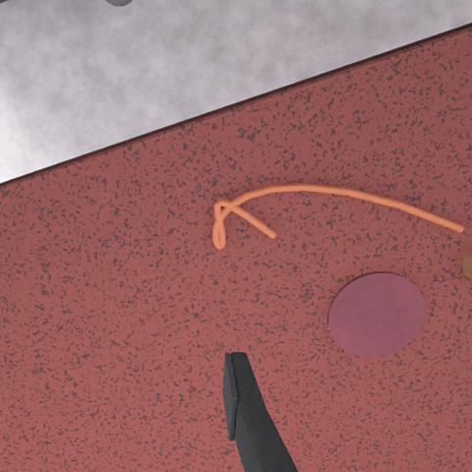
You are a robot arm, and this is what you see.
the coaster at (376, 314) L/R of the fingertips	Right
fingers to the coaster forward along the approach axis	0.279 m
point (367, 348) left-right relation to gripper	Right
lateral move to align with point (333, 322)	Right 0.169 m
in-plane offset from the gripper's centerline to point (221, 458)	Right 0.071 m, down 0.331 m
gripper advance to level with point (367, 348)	0.278 m
